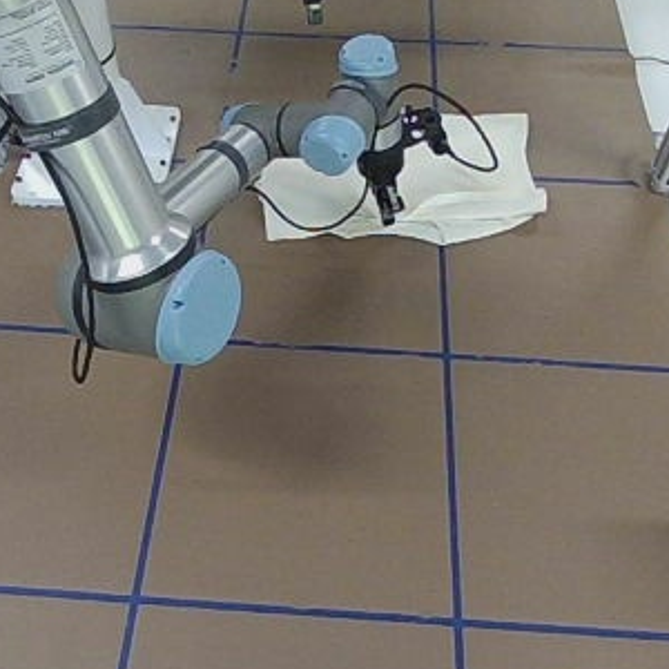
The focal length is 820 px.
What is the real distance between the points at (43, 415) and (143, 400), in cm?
14.3
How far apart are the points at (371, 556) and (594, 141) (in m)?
0.923
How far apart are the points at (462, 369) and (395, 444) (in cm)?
16.8
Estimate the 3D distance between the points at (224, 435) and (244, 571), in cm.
20.2
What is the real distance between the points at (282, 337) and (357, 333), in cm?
11.6
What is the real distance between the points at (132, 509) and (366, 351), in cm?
41.6
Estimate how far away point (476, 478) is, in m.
1.118
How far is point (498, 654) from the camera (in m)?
0.984
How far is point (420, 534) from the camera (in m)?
1.070
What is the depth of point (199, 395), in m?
1.193
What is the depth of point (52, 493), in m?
1.099
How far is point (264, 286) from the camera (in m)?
1.306
